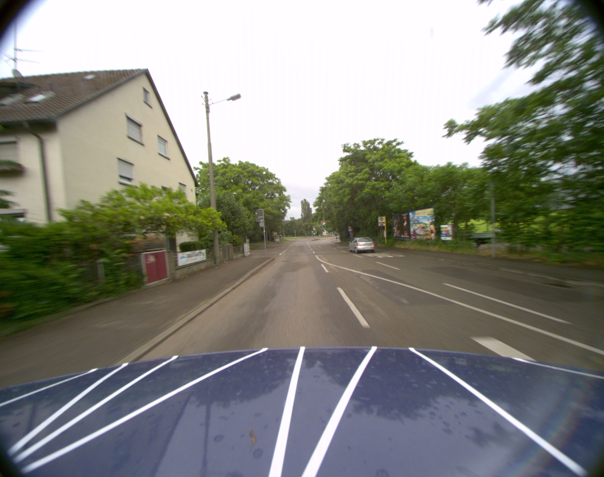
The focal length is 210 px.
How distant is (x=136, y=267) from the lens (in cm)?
685

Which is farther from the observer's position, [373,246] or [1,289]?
[373,246]

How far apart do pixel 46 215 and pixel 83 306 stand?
5844 millimetres

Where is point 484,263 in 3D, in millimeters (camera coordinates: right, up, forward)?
(8745, -1070, 10234)

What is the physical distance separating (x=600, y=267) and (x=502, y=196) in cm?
426

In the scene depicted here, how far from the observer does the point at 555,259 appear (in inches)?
321

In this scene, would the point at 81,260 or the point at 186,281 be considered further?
the point at 186,281

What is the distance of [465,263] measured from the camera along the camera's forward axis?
10.8 meters

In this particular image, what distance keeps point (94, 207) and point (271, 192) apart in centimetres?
2616

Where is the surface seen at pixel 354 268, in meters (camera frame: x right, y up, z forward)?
(2.78, -1.49, 11.56)

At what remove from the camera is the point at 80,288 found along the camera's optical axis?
513 cm

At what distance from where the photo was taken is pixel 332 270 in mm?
11038

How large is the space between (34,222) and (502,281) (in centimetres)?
1735

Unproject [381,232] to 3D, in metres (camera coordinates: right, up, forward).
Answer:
(9.51, 0.98, 25.70)

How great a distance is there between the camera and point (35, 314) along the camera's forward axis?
4.17 metres

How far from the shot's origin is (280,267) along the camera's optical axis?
12.2 m

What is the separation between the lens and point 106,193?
978 centimetres

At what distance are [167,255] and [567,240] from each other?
50.0 feet

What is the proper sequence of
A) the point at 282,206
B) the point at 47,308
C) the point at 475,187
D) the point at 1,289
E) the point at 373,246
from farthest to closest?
the point at 282,206
the point at 373,246
the point at 475,187
the point at 47,308
the point at 1,289

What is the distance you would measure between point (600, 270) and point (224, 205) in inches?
780

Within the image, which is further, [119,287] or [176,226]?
[176,226]

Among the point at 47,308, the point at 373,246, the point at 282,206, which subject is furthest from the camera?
the point at 282,206

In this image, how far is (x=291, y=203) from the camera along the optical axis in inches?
1383
